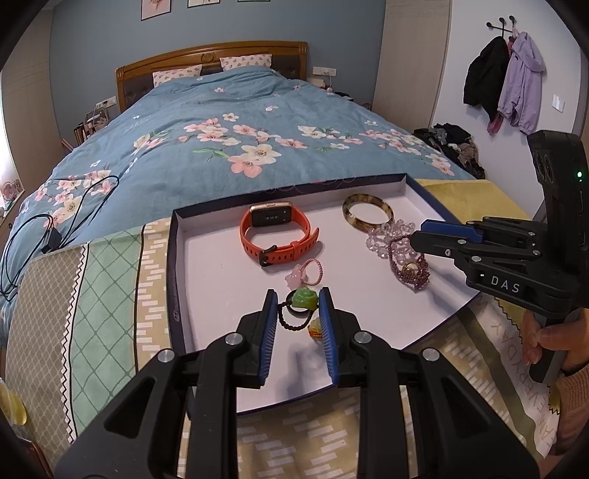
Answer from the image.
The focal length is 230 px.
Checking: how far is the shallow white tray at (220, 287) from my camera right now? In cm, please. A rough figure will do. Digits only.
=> 18
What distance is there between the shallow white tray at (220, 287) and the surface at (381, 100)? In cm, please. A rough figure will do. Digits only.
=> 262
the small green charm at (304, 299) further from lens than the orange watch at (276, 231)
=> no
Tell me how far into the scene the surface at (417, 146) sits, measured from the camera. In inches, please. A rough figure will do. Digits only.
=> 29
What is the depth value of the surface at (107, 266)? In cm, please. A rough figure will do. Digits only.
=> 18
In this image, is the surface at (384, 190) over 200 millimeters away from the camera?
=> yes
